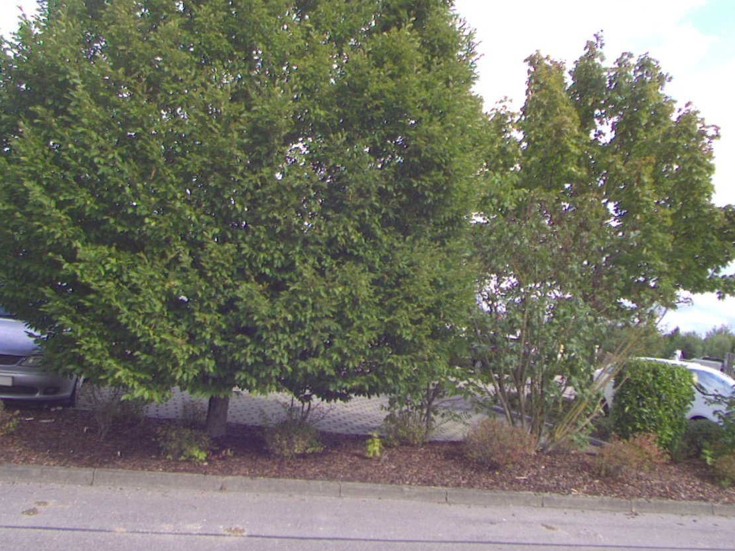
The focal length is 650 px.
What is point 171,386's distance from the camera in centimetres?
482

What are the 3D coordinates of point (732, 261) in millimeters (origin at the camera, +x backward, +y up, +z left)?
(-12168, 219, -6545)

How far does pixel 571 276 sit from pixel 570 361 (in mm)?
905

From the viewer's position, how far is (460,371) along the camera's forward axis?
6.59 metres

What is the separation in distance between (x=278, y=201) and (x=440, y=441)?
13.8ft

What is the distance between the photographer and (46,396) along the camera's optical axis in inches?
257

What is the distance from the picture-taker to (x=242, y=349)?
494 cm

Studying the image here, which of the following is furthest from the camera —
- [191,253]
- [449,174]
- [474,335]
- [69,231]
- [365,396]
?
[474,335]

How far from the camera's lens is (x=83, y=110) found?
447cm

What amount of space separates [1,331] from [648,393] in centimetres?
748

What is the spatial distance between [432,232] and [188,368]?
8.21ft

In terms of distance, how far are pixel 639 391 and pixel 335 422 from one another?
4.12 metres

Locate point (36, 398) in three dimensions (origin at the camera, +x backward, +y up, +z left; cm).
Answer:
(-648, -121, 339)

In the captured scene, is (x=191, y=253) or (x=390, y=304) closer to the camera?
(x=191, y=253)

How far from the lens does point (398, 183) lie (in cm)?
545

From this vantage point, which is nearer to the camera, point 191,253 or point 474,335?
point 191,253

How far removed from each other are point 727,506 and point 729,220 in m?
5.43

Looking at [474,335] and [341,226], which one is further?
[474,335]

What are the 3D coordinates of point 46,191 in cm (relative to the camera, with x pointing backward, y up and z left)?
(-447, 56, 222)

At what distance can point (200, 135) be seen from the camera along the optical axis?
184 inches

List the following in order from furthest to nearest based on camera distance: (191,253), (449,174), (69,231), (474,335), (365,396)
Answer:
(474,335)
(365,396)
(449,174)
(191,253)
(69,231)

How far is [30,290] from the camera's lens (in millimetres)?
4963

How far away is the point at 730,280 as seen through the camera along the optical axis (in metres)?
12.3
